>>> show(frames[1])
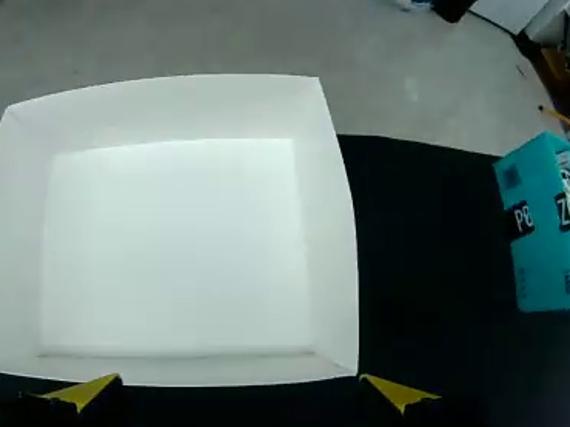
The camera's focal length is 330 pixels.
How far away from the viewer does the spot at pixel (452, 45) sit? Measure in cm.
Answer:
188.7
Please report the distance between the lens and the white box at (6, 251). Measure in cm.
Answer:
26.3
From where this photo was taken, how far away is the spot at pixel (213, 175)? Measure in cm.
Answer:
42.9
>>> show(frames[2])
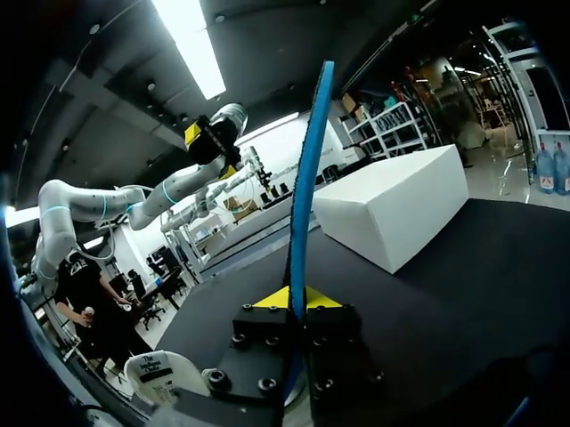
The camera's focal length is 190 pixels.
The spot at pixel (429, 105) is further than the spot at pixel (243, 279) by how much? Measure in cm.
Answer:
150.0
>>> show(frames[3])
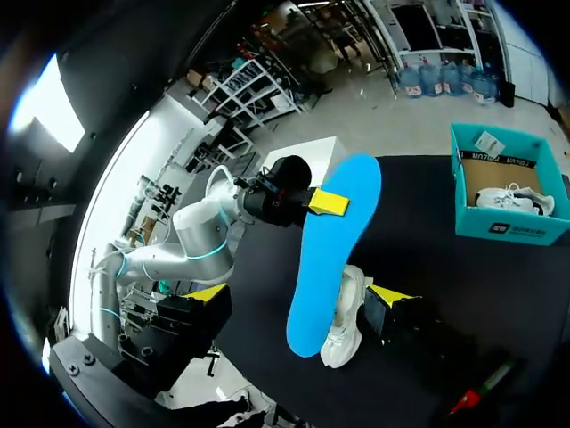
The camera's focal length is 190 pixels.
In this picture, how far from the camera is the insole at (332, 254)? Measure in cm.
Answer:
19.8
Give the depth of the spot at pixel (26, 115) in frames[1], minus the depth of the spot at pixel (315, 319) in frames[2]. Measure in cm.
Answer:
19.8
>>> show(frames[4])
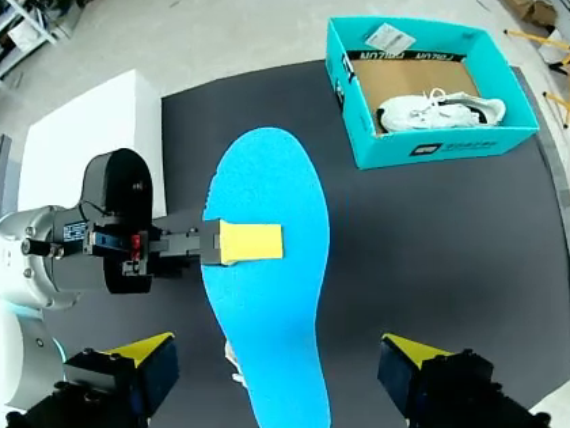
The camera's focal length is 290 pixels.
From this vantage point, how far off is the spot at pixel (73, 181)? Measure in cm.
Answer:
45.4
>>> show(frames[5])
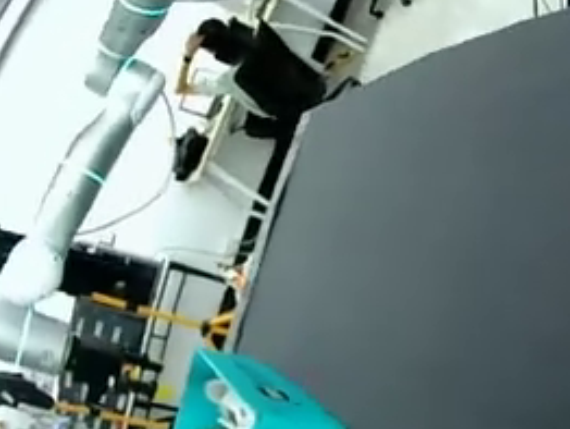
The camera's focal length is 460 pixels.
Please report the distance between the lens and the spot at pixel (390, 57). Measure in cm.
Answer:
281.0
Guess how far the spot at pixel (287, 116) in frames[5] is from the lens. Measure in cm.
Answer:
279.8
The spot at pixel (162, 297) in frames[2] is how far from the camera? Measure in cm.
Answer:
354.1
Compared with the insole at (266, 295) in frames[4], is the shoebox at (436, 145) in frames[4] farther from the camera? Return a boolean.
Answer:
true
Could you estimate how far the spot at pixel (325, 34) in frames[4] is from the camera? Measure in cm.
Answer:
155.4
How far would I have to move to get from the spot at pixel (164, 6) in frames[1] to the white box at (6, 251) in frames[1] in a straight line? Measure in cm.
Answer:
182.7
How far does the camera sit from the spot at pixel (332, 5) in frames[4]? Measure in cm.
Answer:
161.4
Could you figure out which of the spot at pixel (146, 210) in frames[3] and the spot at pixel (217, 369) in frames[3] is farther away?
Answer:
spot at pixel (146, 210) in frames[3]
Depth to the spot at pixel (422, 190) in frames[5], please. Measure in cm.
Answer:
69.1
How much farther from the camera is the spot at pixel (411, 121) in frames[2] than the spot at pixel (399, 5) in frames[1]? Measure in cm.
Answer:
46.8
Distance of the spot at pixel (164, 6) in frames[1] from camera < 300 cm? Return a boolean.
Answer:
true
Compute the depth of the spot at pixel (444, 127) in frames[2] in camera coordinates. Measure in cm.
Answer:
226.0
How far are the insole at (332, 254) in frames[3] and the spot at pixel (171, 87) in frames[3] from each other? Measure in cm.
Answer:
552.5
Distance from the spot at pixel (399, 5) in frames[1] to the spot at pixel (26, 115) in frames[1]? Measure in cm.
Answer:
239.5
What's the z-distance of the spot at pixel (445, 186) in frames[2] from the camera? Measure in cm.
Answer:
28.7
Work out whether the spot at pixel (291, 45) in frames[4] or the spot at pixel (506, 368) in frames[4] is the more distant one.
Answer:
spot at pixel (291, 45) in frames[4]
